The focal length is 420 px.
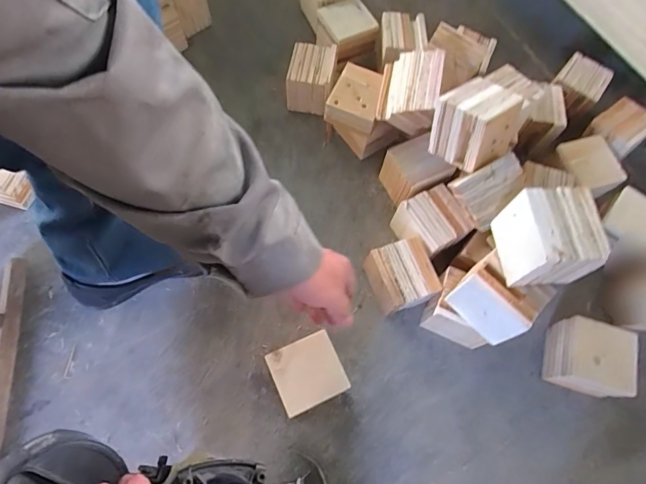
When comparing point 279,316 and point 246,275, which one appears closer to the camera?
point 246,275

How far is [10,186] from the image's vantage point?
65.1cm

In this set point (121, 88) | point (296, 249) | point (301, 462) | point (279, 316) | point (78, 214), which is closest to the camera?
point (121, 88)

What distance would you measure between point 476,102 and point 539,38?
24.60 inches

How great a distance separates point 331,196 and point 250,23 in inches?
22.61

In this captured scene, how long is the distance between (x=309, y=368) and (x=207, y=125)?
363 millimetres

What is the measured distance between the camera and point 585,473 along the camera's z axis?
616mm

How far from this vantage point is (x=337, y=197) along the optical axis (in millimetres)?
752

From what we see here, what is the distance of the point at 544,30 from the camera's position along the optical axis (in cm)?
102.1

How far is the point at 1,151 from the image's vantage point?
1.255 ft

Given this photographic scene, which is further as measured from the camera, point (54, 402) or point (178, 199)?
point (54, 402)

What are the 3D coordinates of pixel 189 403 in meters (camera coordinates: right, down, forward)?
(-0.198, 0.240, 0.617)

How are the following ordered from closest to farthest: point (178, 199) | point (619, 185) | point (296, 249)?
point (178, 199) → point (296, 249) → point (619, 185)

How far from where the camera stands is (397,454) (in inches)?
23.97

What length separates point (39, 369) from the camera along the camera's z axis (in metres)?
0.61

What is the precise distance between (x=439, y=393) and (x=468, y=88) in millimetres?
467

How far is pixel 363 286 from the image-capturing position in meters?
0.70

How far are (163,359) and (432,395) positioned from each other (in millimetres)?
415

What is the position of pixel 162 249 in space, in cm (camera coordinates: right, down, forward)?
(-21.7, 1.0, 56.4)

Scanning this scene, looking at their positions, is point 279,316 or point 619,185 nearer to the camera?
point 279,316

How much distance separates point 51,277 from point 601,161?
0.97 metres

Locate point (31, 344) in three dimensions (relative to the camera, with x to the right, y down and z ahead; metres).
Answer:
(-0.438, 0.155, 0.624)

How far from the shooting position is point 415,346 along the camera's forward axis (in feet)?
2.19
